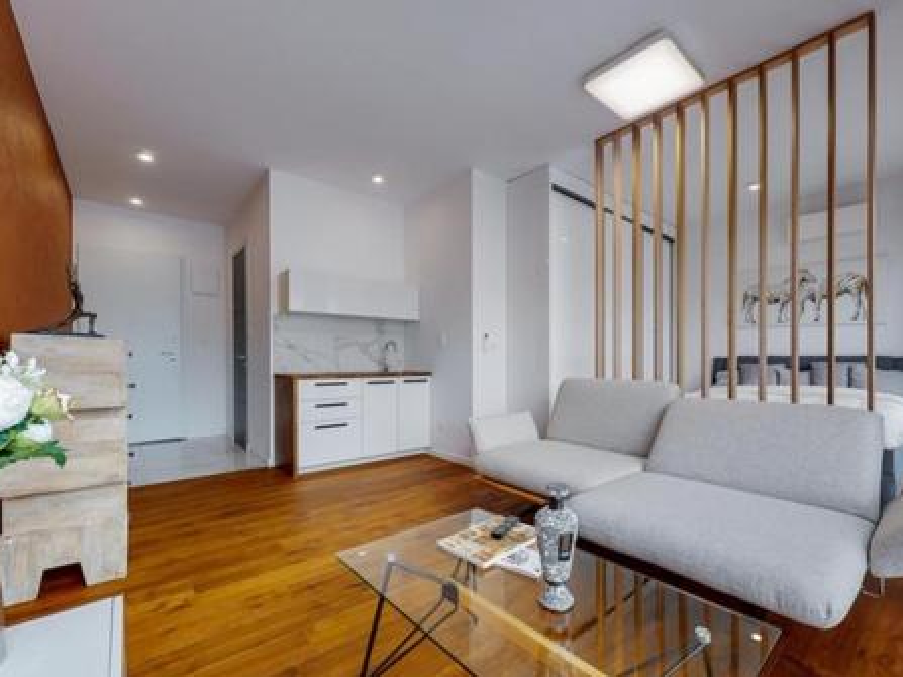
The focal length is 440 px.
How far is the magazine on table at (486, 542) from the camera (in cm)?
150.2
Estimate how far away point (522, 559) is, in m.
1.373
